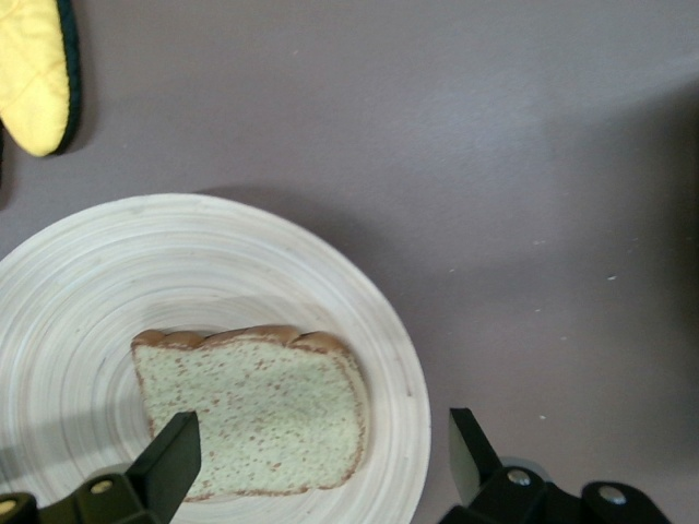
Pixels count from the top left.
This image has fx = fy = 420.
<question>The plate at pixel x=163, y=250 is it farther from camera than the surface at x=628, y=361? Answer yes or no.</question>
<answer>no</answer>
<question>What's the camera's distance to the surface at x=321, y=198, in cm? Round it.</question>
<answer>approximately 28 centimeters</answer>
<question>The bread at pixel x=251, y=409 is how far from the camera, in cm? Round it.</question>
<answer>approximately 27 centimeters</answer>
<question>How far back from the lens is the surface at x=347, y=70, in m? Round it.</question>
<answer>approximately 0.26 meters</answer>
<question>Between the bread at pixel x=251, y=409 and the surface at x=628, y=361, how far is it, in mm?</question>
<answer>approximately 262 millimeters</answer>
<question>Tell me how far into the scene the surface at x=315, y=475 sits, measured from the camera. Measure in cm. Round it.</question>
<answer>approximately 28 centimeters</answer>
